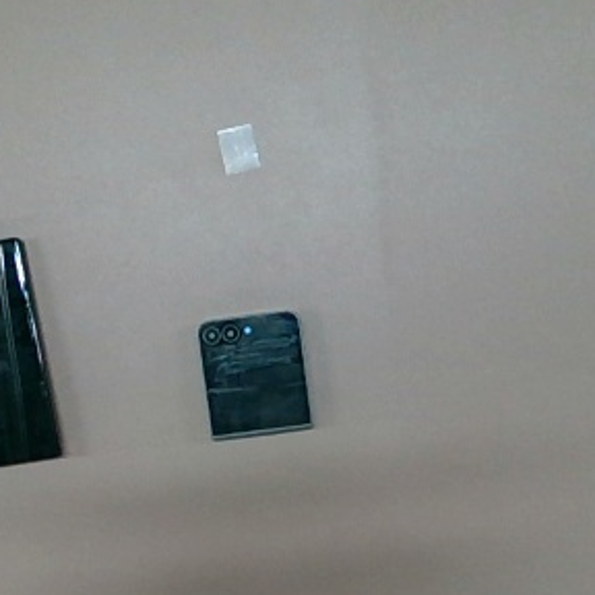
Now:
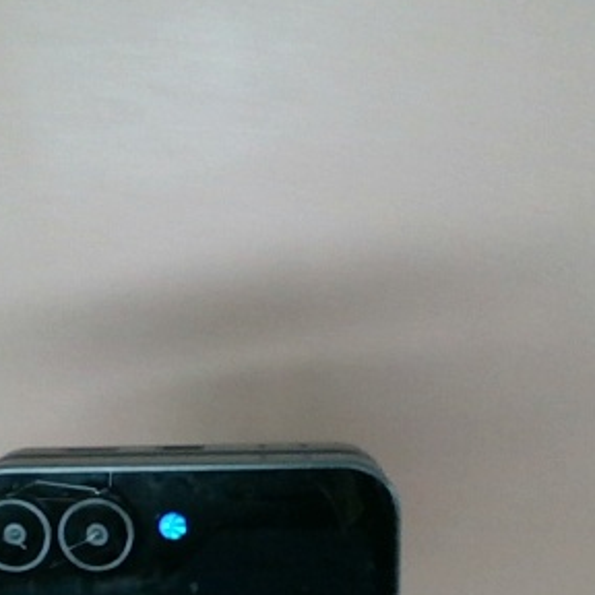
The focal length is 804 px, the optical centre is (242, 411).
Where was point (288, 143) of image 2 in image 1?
[532, 123]
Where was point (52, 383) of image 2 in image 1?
[374, 258]
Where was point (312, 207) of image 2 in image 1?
[544, 162]
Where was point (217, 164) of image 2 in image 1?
[490, 133]
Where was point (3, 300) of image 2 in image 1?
[352, 205]
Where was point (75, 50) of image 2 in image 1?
[415, 64]
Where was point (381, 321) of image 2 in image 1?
[580, 234]
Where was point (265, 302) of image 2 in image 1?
[510, 217]
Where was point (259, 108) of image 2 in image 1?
[517, 102]
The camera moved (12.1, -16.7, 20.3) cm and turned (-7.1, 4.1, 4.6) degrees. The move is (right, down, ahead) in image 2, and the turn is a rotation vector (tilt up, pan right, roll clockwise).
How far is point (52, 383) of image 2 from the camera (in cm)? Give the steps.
Same point in image 1: (374, 258)
Lens distortion: small
Corrected for the turn = (374, 258) rotated by (7.1, -4.1, -4.6) degrees = (302, 145)
Parallax in x = 302 − 52 = 250 px
Pixels from centre = 302 − 242 = 60 px
Depth = (focal length × move right − pixels from centre × move ahead) ÷ parallax = (804 × 12.1 − 60 × 20.3) ÷ 250 = (9728.4 − 1218) ÷ 250 = 8510.4 ÷ 250 = 34.0 cm
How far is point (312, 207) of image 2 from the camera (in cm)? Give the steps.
Same point in image 1: (544, 162)
Lens distortion: small
Corrected for the turn = (544, 162) rotated by (7.1, -4.1, -4.6) degrees = (468, 33)
Parallax in y = 33 − 207 = -174 px
Pixels from centre = 33 − 411 = -378 px
Depth = (focal length × move down − pixels from centre × move ahead) ÷ parallax = (804 × (-16.7) − (-378) × 20.3) ÷ (-174) = (-13426.8 − (-7673.4)) ÷ (-174) = -5753.4 ÷ (-174) = 33.1 cm
